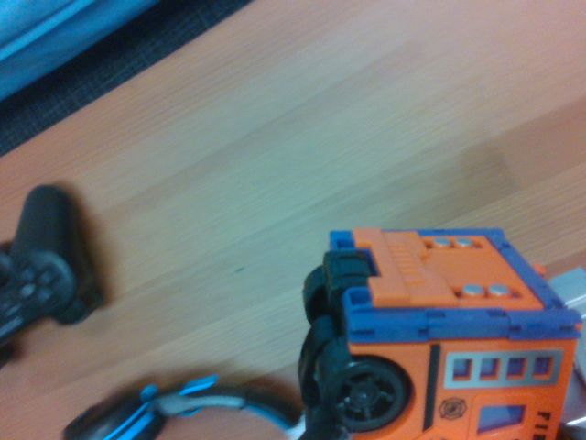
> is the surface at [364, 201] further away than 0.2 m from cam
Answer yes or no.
Yes
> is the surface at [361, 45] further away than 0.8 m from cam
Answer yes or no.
No
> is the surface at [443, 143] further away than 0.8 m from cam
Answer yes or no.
No
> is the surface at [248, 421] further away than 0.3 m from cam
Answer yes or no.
Yes
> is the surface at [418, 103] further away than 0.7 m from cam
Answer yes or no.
No
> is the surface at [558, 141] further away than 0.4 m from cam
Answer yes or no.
No
